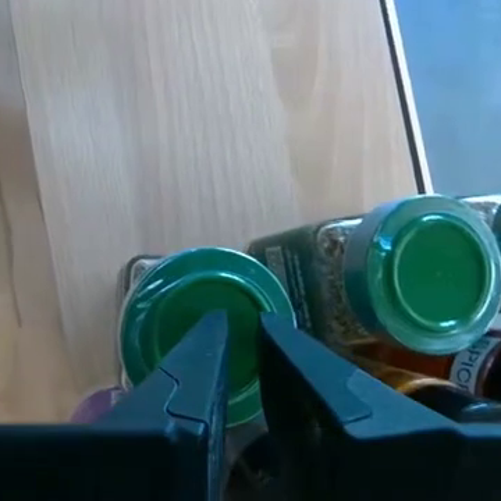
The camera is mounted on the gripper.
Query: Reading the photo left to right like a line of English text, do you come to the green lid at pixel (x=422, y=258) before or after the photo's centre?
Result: After.
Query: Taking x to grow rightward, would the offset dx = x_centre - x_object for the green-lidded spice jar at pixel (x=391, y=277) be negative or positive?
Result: Negative.
